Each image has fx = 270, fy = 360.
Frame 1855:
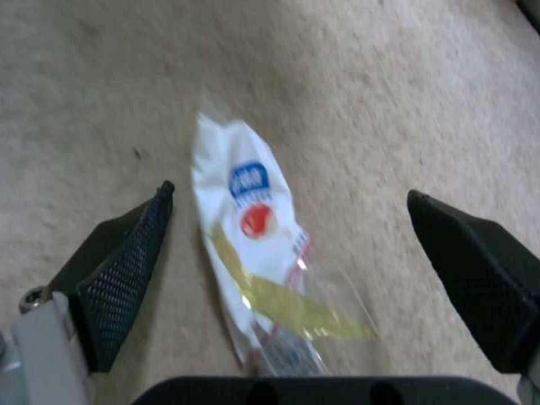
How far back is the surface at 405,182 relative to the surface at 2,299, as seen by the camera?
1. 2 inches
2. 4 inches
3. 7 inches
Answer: 2
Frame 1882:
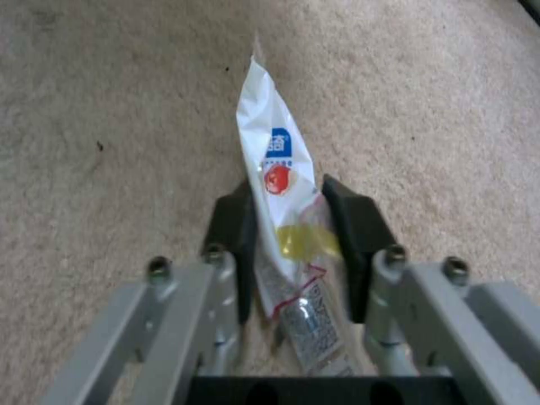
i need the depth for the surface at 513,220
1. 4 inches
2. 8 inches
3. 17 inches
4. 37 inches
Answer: 2
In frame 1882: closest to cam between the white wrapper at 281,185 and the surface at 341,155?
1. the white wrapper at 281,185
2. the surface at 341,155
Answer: 1
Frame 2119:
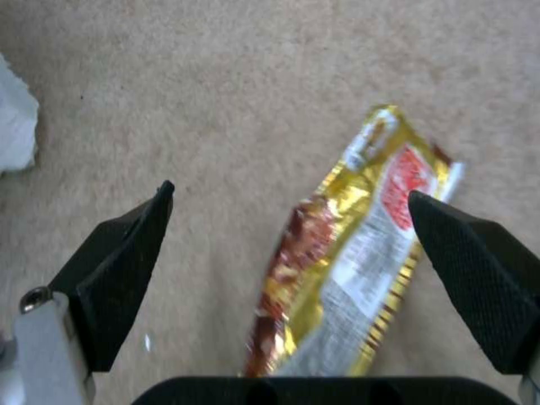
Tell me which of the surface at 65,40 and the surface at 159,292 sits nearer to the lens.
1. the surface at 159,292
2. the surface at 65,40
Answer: 1
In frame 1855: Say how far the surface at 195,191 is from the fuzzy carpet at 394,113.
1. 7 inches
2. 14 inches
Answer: 1
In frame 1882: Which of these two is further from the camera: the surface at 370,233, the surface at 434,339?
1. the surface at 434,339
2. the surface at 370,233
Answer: 2
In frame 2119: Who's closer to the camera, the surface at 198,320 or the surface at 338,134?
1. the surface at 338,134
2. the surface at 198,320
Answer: 2
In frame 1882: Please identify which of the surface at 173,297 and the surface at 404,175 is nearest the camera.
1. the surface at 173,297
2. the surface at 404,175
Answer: 1
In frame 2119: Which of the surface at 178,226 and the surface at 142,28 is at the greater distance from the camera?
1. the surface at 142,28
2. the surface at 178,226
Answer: 1
